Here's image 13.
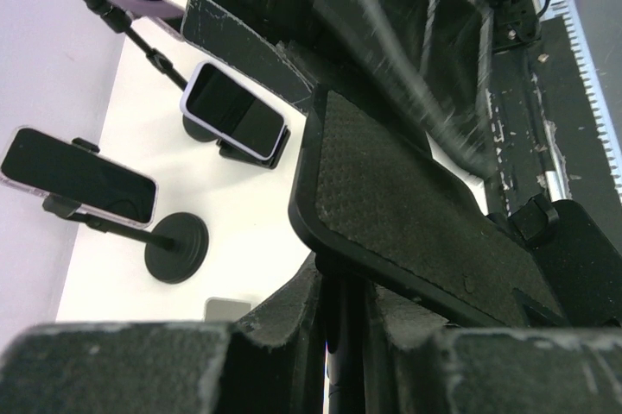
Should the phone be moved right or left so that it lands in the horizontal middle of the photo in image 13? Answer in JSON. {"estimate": "right"}
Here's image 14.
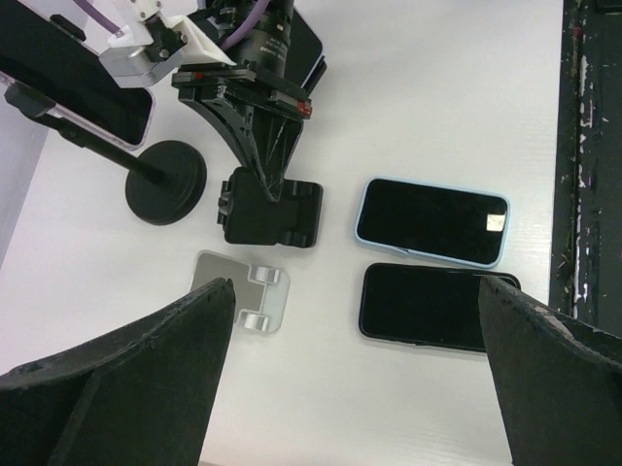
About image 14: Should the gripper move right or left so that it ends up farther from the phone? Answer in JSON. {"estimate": "left"}
